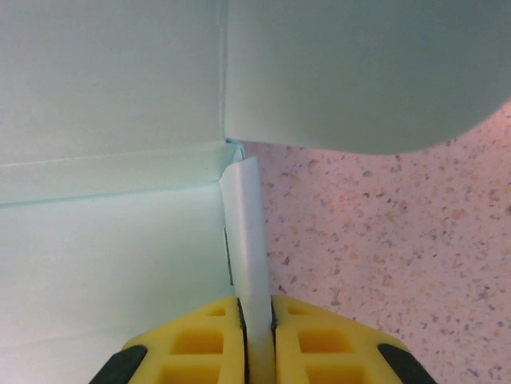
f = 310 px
Hey, is the hand aimed at the box seen at (136, 234) to within about 20 mm? Write 1 for yes and 0 for no.
Answer: 0
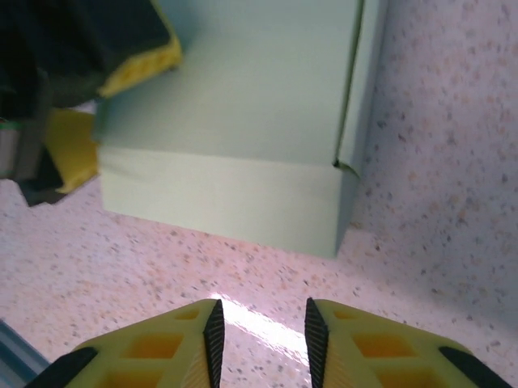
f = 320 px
Hey, is the hand aimed at the box seen at (239, 145) to within about 20 mm? Write 1 for yes and 0 for no.
Answer: 0
